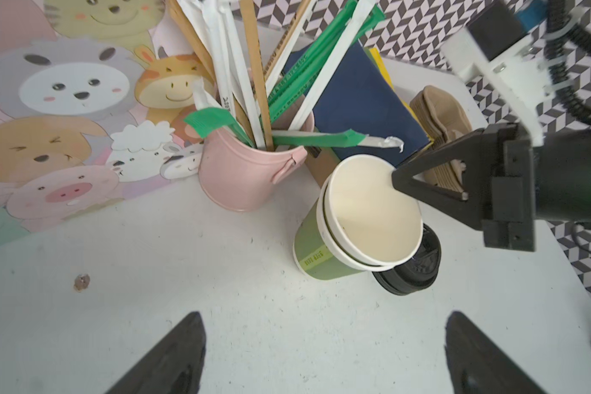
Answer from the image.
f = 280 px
Query: depth of the pink bucket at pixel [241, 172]
[A] 0.879 m
[B] 0.481 m
[C] 0.263 m
Result: [C] 0.263 m
Query: Sideways, where's the pink bucket compared to the fingertips?
[A] 0.066 m to the left
[B] 0.066 m to the right
Result: [A] 0.066 m to the left
